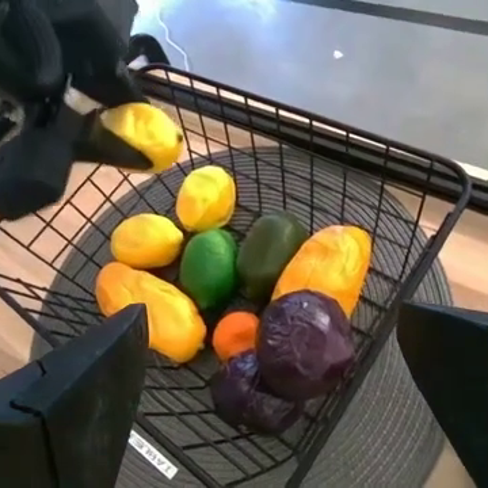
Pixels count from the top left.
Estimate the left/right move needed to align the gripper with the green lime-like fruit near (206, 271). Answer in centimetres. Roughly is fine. I need to move sideways to line up with the green lime-like fruit near (206, 271), and the move is 3 centimetres left.
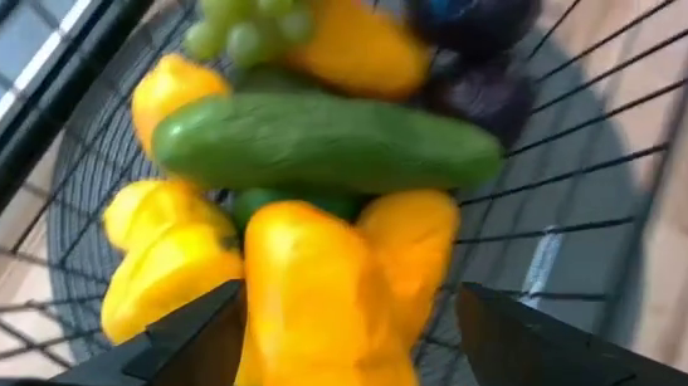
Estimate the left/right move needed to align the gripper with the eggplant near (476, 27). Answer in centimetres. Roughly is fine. I need to move sideways to line up with the eggplant near (476, 27), and the move is 6 centimetres right.
